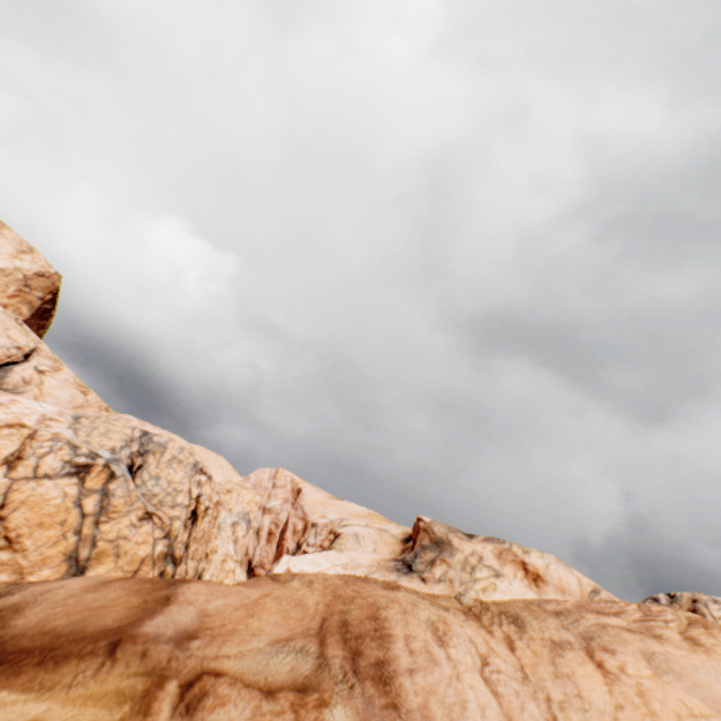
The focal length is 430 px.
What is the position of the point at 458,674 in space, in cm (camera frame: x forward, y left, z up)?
(536, -130, -413)

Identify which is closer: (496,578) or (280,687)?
(280,687)

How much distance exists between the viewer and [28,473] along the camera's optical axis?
1058 inches

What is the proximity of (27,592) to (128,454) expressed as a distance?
1200 inches

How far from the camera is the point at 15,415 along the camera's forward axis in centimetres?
2853

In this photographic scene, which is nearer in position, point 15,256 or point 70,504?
point 70,504

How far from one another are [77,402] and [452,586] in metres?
32.3

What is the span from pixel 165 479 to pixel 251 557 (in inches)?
643

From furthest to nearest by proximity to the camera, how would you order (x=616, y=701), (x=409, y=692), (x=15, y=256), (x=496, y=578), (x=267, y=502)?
(x=15, y=256)
(x=267, y=502)
(x=496, y=578)
(x=616, y=701)
(x=409, y=692)

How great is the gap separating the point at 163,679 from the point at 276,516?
45761mm

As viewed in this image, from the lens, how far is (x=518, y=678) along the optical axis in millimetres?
5851

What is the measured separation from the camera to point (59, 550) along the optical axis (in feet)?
87.9

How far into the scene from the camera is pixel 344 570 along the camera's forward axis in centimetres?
3402

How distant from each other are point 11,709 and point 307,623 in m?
3.14

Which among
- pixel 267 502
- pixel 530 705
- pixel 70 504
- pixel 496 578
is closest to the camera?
pixel 530 705

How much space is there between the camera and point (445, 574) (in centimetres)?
3125

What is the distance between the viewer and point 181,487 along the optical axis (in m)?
34.6

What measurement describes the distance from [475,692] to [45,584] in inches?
222

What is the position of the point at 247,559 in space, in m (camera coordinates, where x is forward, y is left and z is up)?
(45.13, 11.90, -21.42)

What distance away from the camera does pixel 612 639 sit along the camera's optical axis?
7.10 meters

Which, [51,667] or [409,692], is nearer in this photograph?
[51,667]

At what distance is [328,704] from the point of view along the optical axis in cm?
435

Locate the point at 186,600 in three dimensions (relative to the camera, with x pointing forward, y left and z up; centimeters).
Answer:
(534, 217, -304)
